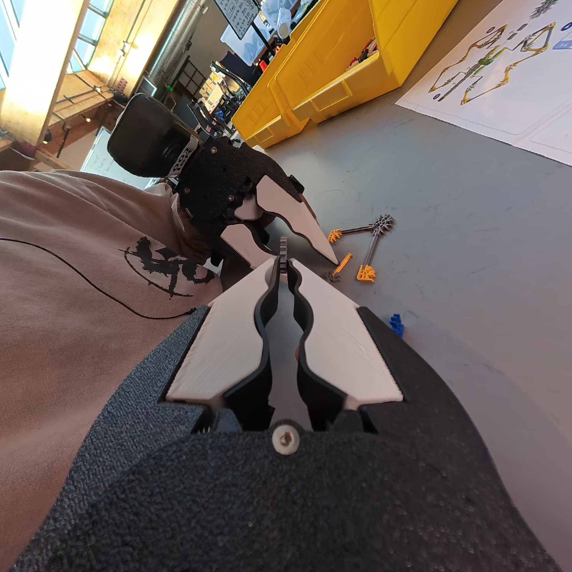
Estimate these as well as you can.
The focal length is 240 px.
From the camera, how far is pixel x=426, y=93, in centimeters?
Close to 26.3 centimeters.
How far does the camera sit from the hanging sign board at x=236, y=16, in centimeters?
Its depth is about 170.5 centimeters.
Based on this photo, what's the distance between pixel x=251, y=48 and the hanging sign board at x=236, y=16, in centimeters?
I'd say 78.4 centimeters.
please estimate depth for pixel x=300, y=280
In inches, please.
4.5 inches or so.
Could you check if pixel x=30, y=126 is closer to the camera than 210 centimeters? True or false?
False.
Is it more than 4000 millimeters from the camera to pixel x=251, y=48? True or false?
False.
